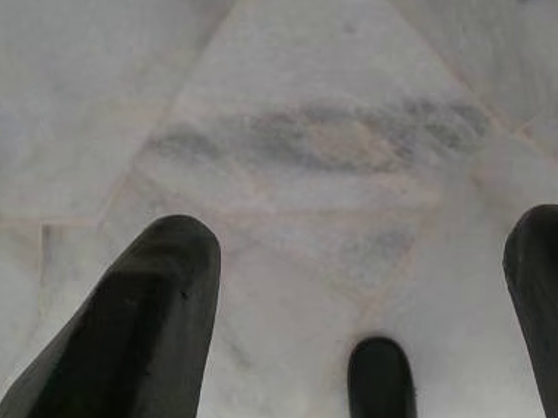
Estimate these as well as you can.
1. Work out how far the spot at <320, 47> is from the camera's viewpoint. [cm] Just the number.
67.2
2. distance the spot at <146, 3> and the spot at <320, 47>
[cm] Just the number.
20.9
3. Is the spot at <402, 68> nearer the camera than the spot at <209, 273>, or is it the reverse?
spot at <209, 273>
4. Estimate the distance from the camera to the spot at <130, 162>. [cm] Just the number.
69.4
5. How far into the scene is the spot at <367, 234>, counting from the camera (cm)? Just the number.
65.2
6. How far back from the lens is the spot at <146, 3> (cm)? Just the number.
70.2
7. From the camera, how far is the spot at <33, 189> (cm)? Just the number.
70.9
8. I'd like to know the distance between the spot at <33, 189> and the spot at <130, 162>. [cm] Just the number.
11.8
